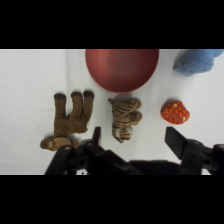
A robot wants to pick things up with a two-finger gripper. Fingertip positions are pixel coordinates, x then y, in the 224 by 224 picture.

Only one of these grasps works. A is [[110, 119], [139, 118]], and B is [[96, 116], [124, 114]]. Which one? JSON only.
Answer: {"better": "A", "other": "finger_hits_object"}

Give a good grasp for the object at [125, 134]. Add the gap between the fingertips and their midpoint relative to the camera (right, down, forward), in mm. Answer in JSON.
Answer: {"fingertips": [[110, 120], [139, 120]], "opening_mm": 90, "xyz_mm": [39, 22, 372]}

